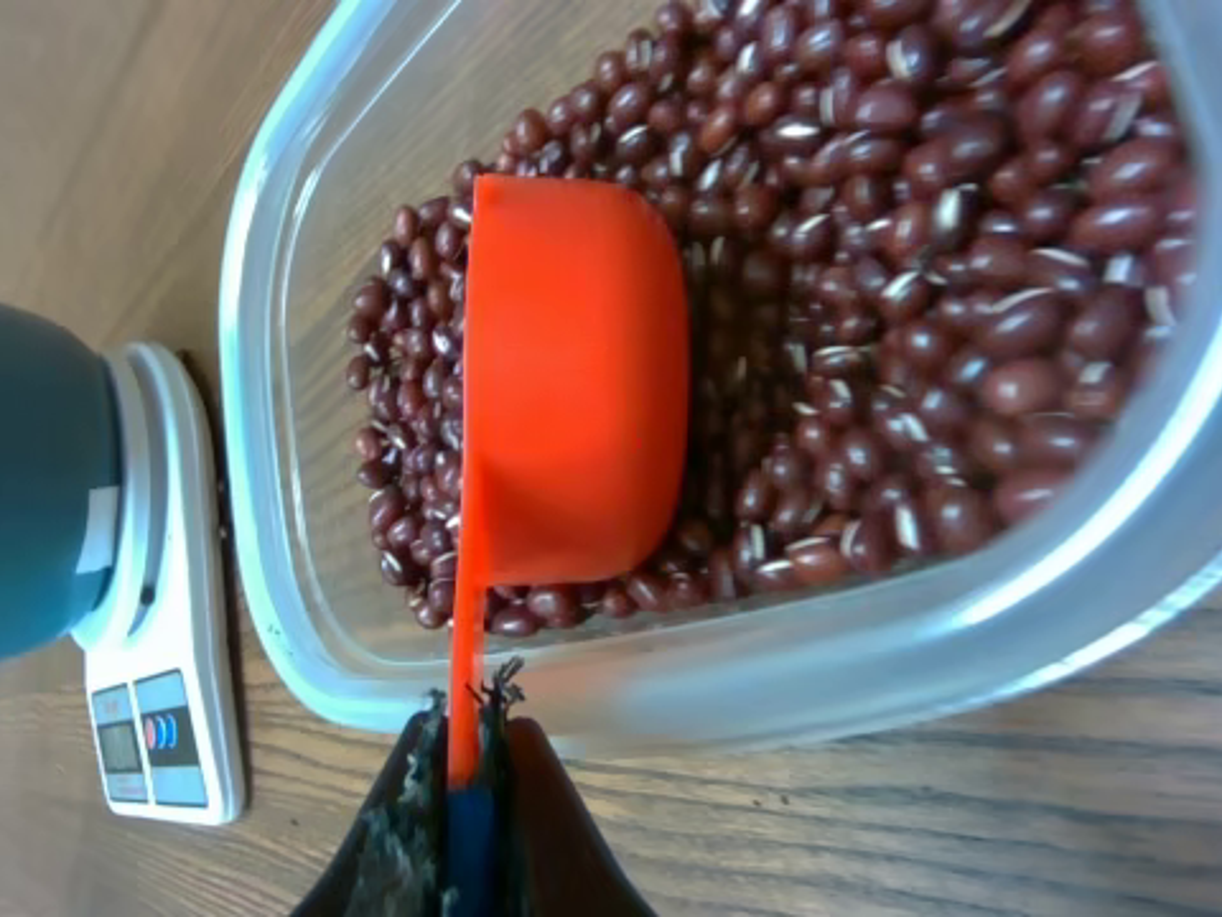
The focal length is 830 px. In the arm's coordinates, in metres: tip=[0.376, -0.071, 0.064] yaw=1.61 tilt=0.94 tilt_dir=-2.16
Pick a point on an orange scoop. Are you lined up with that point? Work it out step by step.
Orange scoop: at (568, 390)
Spot straight below the gripper: (820, 673)
Gap right in the picture ≈ 0.003 m
Gap up in the picture ≈ 0.043 m
Picture right, in the arm's axes = (cos(yaw), sin(yaw)) = (cos(1.61), sin(1.61)) = (-0.039, 0.999)
Picture up, in the arm's axes = (-sin(yaw), cos(yaw)) = (-0.999, -0.039)
Move = gap right · picture right + gap up · picture up = 0.003 · (-0.039, 0.999) + 0.043 · (-0.999, -0.039) = (-0.043, 0.001) m
Goal = tip + move = (0.376, -0.071) + (-0.043, 0.001) = (0.333, -0.070) m
Length of the move = √((-0.043)² + 0.001²) = 0.043 m
Lined up (within 0.02 m)? 0.043 ≥ 0.02, so no
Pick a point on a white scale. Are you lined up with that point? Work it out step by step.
White scale: at (151, 635)
Spot straight below the gripper: (820, 673)
Gap right in the picture ≈ -0.296 m
Gap up in the picture ≈ -0.026 m (measured in the arm's xy plane; from this camera angle, the point appears above the landing spot)
Picture right, in the arm's axes = (cos(yaw), sin(yaw)) = (cos(1.61), sin(1.61)) = (-0.039, 0.999)
Picture up, in the arm's axes = (-sin(yaw), cos(yaw)) = (-0.999, -0.039)
Move = gap right · picture right + gap up · picture up = -0.296 · (-0.039, 0.999) + (-0.026) · (-0.999, -0.039) = (0.038, -0.295) m
Goal = tip + move = (0.376, -0.071) + (0.038, -0.295) = (0.414, -0.366) m
Length of the move = √(0.038² + (-0.295)²) = 0.297 m
Lined up (within 0.02 m)? 0.297 ≥ 0.02, so no
